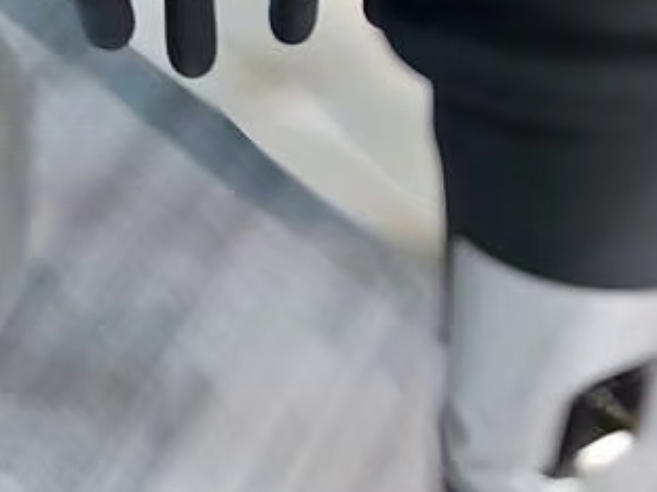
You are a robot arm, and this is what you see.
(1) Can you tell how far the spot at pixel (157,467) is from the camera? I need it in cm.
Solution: 60.8 centimeters
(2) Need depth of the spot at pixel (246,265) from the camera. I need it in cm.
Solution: 64.2 centimeters
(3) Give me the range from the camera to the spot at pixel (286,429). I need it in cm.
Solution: 67.6 centimeters
